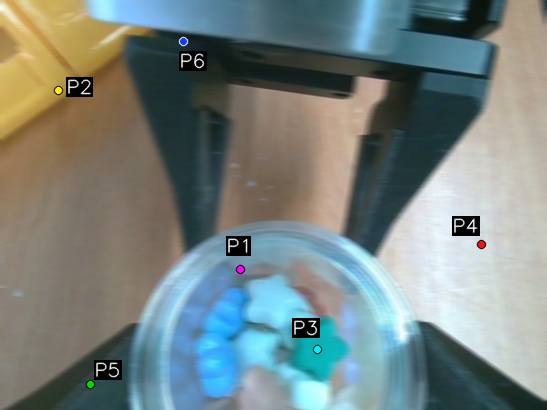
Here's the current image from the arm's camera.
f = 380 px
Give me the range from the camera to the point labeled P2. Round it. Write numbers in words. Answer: Twenty-one centimetres
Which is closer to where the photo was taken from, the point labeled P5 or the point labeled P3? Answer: The point labeled P5
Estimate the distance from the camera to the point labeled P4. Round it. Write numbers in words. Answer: Twenty-one centimetres
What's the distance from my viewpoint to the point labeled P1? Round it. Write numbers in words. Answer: Eleven centimetres
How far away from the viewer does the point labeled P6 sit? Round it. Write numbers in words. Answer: Ten centimetres
